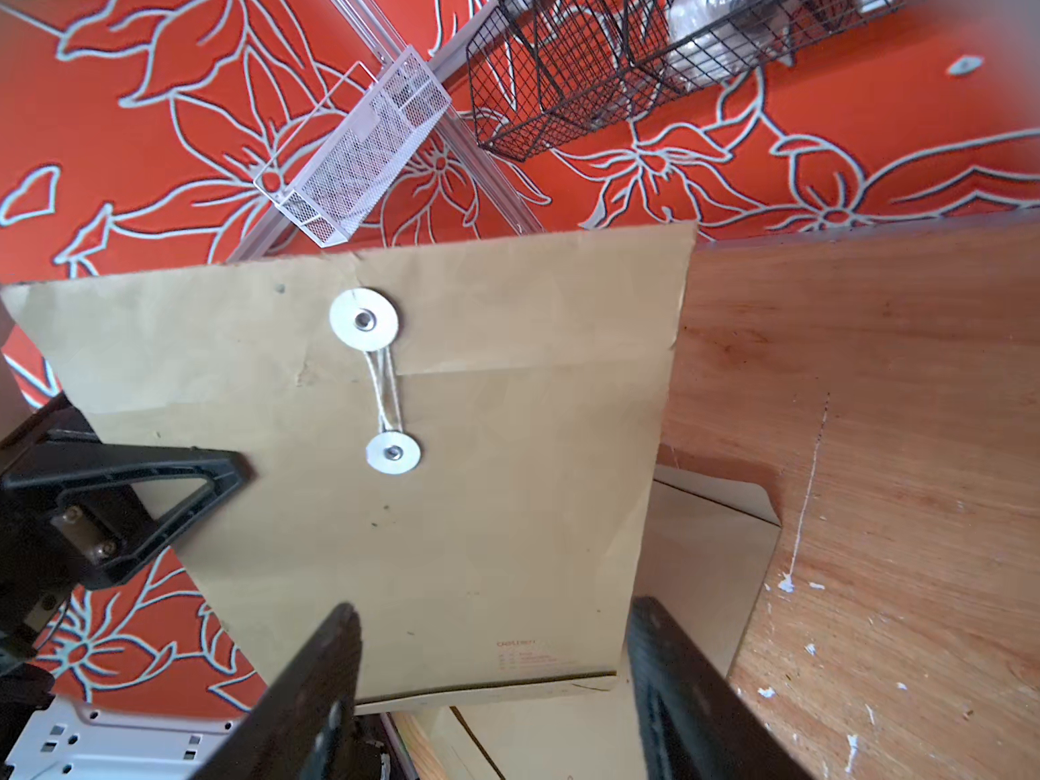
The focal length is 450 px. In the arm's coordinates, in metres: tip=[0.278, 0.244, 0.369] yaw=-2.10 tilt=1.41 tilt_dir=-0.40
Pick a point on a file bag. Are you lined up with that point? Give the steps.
File bag: pixel (493, 476)
Where the gripper would land if it went straight down: below the picture
Error right in the picture ≈ -0.048 m
Error up in the picture ≈ 0.096 m
Picture right, in the arm's axes = (cos(yaw), sin(yaw)) = (cos(-2.10), sin(-2.10)) = (-0.505, -0.863)
Picture up, in the arm's axes = (-sin(yaw), cos(yaw)) = (0.863, -0.505)
Move = error right * picture right + error up * picture up = -0.048 * (-0.505, -0.863) + 0.096 * (0.863, -0.505) = (0.107, -0.007) m
Goal = tip + move = (0.278, 0.244) + (0.107, -0.007) = (0.385, 0.237) m
Length of the move = sqrt(0.107^2 + (-0.007)^2) = 0.107 m
Lined up (within 0.02 m)? 0.107 >= 0.02, so no
